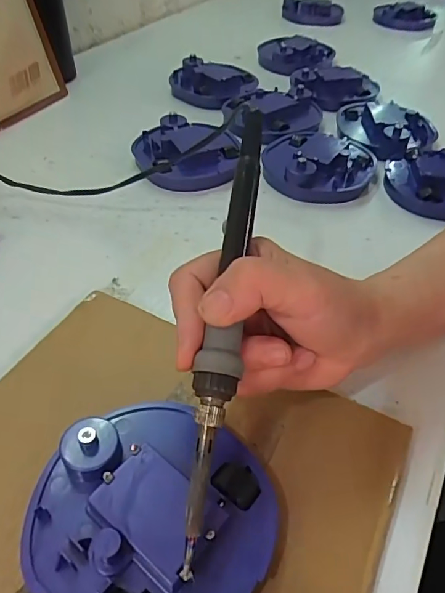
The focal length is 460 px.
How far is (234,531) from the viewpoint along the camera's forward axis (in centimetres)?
20.9

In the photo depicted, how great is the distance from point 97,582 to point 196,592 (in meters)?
0.041

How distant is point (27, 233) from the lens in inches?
14.97

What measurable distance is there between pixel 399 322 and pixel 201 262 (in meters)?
0.113

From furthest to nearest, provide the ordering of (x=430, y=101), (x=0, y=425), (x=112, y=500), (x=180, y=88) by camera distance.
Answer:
(x=430, y=101), (x=180, y=88), (x=0, y=425), (x=112, y=500)

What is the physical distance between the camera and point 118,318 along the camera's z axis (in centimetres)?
31.4

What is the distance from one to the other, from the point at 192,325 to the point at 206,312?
11mm

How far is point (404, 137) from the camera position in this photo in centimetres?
47.7

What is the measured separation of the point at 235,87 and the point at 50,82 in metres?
0.223

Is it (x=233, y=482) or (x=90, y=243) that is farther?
(x=90, y=243)

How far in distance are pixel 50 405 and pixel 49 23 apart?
508 millimetres

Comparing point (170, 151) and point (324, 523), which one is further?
point (170, 151)

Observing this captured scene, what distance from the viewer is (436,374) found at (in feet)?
0.980

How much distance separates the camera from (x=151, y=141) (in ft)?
1.487

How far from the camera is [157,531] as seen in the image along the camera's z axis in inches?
7.70

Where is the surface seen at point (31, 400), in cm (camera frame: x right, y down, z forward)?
(-11.2, 6.1, 27.0)

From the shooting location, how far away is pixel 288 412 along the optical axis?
26.8 centimetres

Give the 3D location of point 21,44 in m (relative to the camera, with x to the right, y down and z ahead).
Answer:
(-0.218, -0.275, 0.502)

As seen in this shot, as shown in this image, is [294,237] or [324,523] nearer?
[324,523]

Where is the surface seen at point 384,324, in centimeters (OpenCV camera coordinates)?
(8.5, 1.5, 24.3)

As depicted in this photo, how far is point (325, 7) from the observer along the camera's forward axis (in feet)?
2.693

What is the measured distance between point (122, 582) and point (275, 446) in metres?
0.099

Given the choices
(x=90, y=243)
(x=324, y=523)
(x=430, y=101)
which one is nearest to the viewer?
(x=324, y=523)
